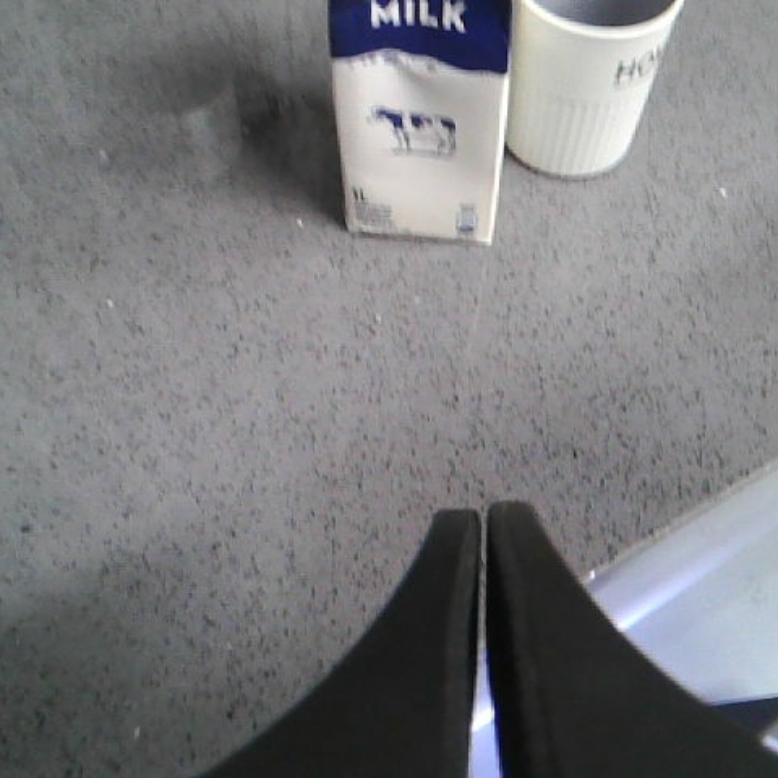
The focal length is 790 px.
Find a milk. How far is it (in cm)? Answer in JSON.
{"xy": [418, 138], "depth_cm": 35.0}
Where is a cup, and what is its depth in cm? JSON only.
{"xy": [589, 83], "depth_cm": 38.1}
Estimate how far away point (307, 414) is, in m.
0.35
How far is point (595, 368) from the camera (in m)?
0.37
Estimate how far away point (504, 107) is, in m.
0.34
